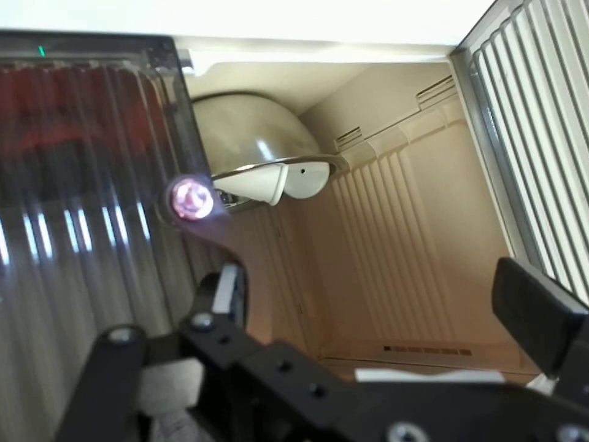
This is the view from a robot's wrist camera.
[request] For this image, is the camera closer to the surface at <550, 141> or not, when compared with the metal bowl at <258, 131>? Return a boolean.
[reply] True
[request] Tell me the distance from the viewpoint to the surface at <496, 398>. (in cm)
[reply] 9.2
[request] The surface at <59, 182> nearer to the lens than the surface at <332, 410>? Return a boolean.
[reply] False
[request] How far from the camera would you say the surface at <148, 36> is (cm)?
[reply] 17.5
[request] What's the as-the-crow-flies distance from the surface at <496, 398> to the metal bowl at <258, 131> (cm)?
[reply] 27.8
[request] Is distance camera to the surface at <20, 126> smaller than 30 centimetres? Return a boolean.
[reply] True
